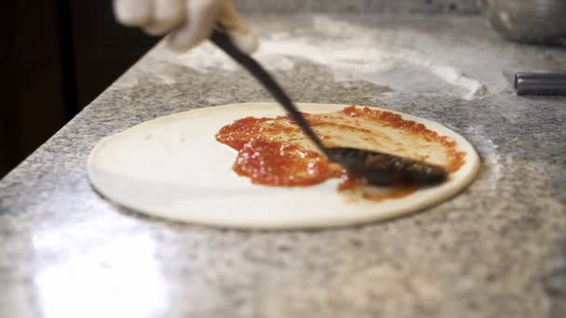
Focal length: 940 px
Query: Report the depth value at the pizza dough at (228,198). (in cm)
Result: 74.3 centimeters.
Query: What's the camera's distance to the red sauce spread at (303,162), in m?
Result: 0.809 meters.
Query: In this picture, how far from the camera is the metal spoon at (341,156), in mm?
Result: 788 millimeters.
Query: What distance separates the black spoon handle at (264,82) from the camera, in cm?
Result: 76.6 centimeters.
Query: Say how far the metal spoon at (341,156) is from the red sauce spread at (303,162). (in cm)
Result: 3.8 centimeters.
